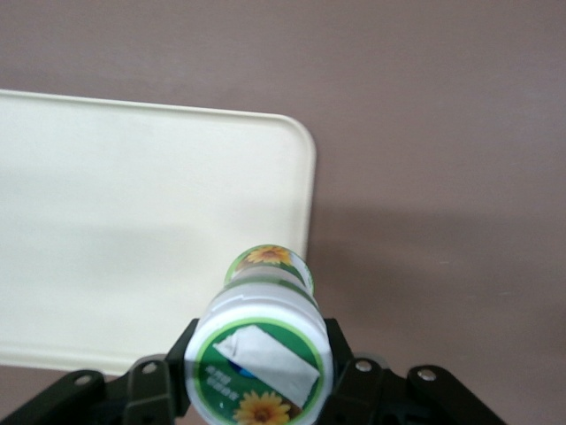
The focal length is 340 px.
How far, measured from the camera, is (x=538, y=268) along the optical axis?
0.323m

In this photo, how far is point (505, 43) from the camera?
0.284m

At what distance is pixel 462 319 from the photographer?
335mm

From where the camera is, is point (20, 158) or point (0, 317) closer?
point (20, 158)

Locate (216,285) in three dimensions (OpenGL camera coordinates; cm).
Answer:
(-6.9, -7.0, -33.0)

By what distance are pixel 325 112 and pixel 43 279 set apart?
1.034ft

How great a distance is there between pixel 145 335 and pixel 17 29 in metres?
0.297

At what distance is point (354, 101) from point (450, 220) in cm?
14.1

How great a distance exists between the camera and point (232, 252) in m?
0.323

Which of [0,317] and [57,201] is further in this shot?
[0,317]

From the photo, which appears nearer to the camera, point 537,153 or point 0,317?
point 537,153

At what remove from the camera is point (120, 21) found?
0.937ft

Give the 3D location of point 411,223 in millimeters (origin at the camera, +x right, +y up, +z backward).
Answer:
(116, -10, -316)

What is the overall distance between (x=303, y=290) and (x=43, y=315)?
13.00 inches

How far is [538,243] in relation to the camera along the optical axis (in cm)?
31.8

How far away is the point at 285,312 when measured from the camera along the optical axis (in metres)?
0.114

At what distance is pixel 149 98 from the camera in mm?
297

